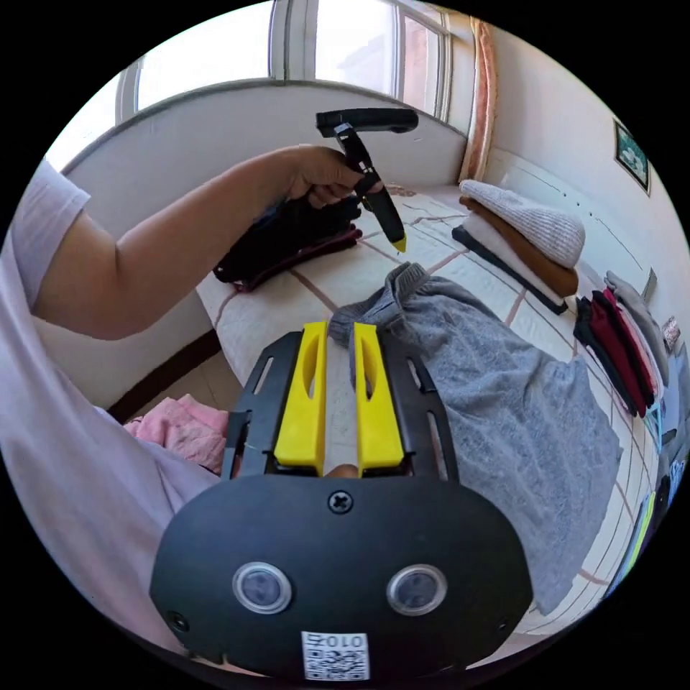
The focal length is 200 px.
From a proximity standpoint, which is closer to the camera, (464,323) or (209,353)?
(464,323)

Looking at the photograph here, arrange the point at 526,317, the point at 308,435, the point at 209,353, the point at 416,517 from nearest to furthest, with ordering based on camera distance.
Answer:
the point at 416,517 < the point at 308,435 < the point at 526,317 < the point at 209,353

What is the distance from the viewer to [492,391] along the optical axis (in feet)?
0.690

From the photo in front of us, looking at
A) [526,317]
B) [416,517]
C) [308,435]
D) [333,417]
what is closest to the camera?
[416,517]

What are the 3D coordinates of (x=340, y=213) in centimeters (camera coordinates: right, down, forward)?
(-1.1, -29.2, 36.3)

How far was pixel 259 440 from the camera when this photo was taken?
64mm

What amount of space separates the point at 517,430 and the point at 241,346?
0.420 m

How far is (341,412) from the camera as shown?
23.7 cm

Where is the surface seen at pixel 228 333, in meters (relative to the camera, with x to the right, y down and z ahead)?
(-0.211, -0.037, 0.328)

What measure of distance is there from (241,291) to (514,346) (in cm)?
50.4

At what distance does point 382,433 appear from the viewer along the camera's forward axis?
6.8 centimetres

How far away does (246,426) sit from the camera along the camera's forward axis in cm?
7.0

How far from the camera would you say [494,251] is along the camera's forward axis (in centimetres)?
42.6

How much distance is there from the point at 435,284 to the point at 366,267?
15.3 cm

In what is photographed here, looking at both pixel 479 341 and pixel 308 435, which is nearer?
pixel 308 435

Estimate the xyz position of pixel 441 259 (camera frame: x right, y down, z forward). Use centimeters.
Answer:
(24.1, -23.4, 44.2)

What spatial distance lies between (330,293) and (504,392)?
0.311 metres

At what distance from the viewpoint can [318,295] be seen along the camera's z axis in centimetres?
34.3

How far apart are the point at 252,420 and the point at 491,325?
0.361 meters

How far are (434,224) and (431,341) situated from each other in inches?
22.69

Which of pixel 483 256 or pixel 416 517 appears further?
pixel 483 256

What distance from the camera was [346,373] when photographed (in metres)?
0.261

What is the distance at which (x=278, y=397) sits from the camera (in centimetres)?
7.8
